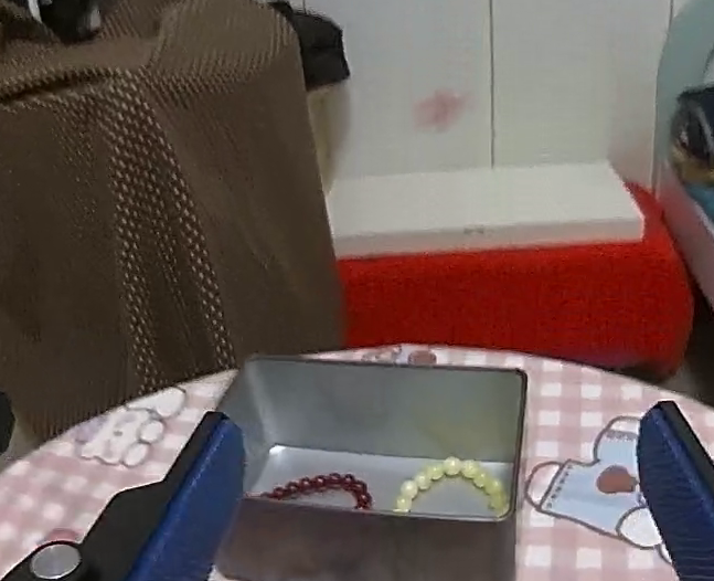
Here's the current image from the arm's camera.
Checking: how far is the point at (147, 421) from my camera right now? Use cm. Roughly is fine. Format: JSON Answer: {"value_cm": 42}
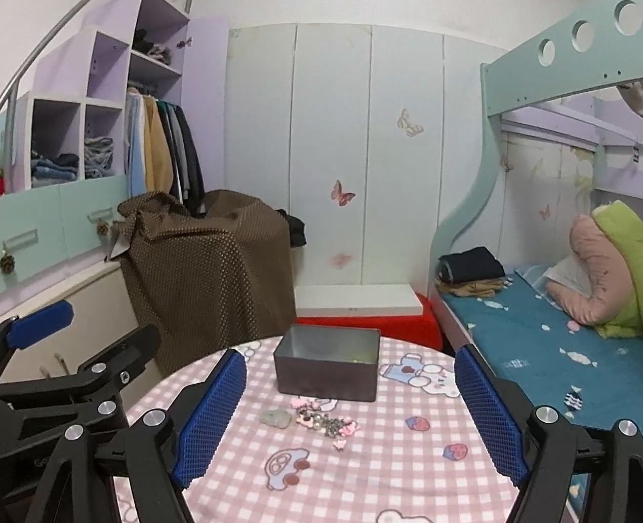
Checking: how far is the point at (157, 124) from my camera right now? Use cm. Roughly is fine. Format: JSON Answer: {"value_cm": 112}
